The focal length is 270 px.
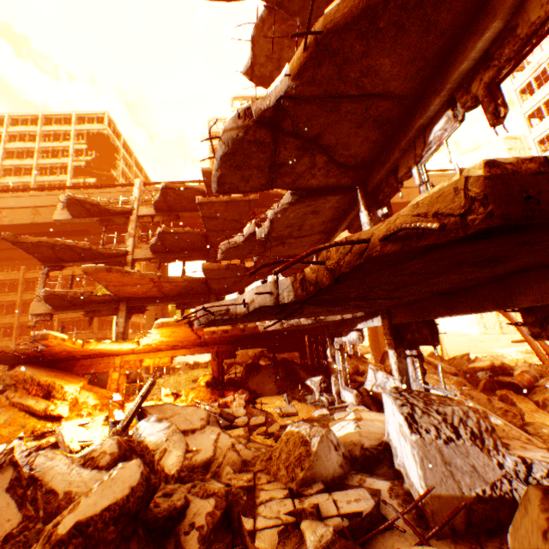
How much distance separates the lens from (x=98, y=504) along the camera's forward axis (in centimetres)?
285

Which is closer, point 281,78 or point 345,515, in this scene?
point 345,515

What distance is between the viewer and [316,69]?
3.60 metres

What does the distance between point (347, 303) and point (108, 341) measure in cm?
1247

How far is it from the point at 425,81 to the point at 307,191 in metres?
3.11

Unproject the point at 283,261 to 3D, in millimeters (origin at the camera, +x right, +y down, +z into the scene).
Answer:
(75, -110, 2275)

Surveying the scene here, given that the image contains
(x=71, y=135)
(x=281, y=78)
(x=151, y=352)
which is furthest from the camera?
(x=71, y=135)

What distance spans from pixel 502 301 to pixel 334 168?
12.7 ft

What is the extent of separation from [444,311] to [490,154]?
88.3 metres

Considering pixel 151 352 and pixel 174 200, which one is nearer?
pixel 151 352

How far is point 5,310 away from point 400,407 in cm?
5032

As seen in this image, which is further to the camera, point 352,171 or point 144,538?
point 352,171

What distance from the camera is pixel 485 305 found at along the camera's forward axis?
3348 mm

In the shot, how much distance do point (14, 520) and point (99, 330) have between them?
40.9m

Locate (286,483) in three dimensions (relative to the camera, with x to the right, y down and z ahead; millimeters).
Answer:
(200, 3356, 4410)

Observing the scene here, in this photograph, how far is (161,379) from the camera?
22.7 metres

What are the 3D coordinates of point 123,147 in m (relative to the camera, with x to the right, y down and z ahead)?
(-29.28, -24.64, 53.09)

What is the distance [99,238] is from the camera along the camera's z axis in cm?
2948

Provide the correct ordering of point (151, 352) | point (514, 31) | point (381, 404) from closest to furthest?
1. point (514, 31)
2. point (381, 404)
3. point (151, 352)

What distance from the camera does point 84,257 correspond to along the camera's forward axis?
16.4 meters

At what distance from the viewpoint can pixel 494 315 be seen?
71.2 m

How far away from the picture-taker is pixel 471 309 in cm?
357

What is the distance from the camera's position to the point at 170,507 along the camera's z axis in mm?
3535
